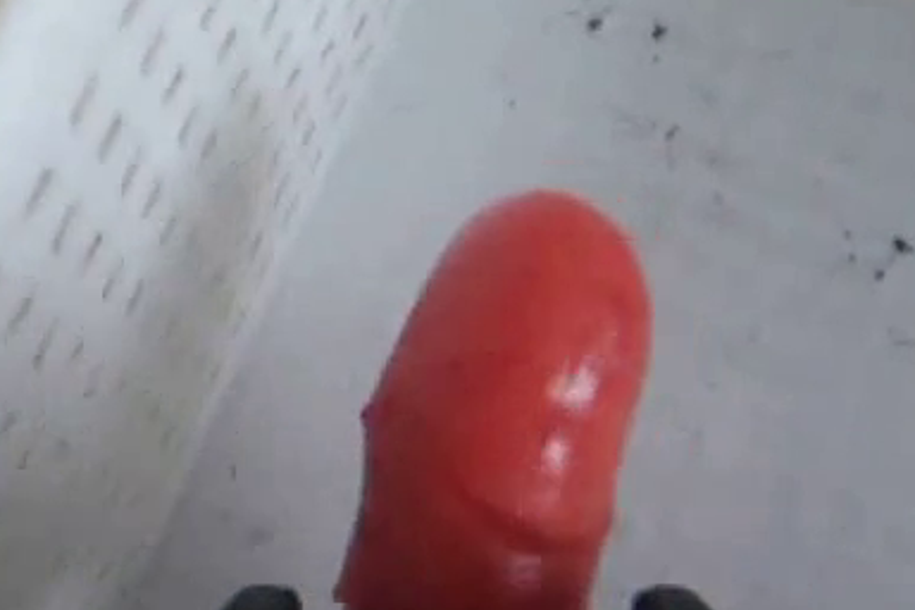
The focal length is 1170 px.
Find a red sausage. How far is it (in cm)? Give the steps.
Pixel: (501, 442)
Edge pixels: (344, 565), (593, 592)
Span in the image = √((593 − 344)² + (592 − 565)²) = 250 px
Physical span ≈ 2.3 cm
Distance = focal length × physical span / span in the image = 1170 × 2.3 / 250 = 10.8 cm
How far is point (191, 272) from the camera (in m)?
0.149
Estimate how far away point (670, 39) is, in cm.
19.1
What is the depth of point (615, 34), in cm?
19.1
